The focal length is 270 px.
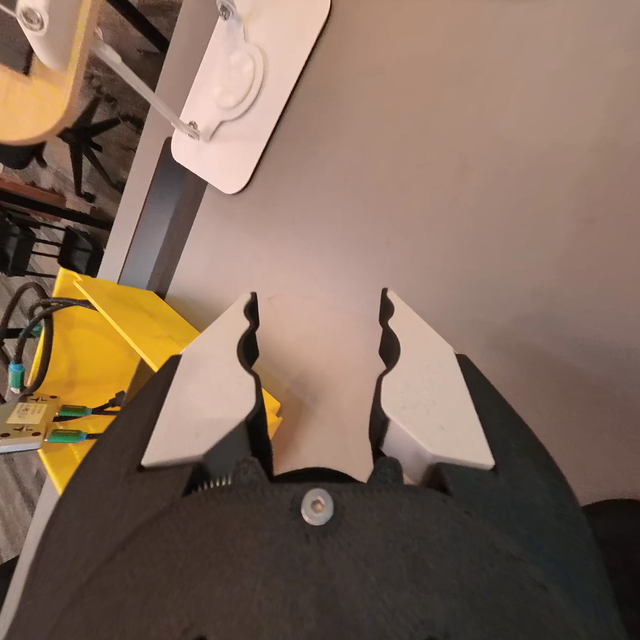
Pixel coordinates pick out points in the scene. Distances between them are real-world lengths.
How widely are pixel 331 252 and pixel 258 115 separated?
0.19 metres

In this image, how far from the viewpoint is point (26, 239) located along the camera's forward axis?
1365 millimetres

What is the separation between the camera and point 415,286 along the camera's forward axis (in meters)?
0.23

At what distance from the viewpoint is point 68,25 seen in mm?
173

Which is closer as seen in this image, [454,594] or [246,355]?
[454,594]

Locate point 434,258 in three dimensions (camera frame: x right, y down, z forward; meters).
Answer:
(0.096, -0.051, 0.225)

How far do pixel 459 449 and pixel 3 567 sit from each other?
143.1cm

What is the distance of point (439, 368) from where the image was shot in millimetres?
84

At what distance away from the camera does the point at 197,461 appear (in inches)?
2.38

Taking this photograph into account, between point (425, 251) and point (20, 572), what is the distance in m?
1.08

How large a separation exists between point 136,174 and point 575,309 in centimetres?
56.3

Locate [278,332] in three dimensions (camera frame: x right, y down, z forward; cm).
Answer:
(-4.6, 1.4, 29.4)

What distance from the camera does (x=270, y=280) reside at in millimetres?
300

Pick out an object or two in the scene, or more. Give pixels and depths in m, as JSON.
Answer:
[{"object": "grey table", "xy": [450, 207], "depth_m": 0.220}, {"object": "gold-coloured switch box", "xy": [26, 421], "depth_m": 0.294}, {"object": "wooden board", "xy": [31, 100], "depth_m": 0.184}]

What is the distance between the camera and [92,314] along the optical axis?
346mm

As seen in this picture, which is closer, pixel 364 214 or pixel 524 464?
pixel 524 464

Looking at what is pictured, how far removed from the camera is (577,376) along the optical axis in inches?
7.18

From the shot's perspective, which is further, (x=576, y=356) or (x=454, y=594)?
(x=576, y=356)
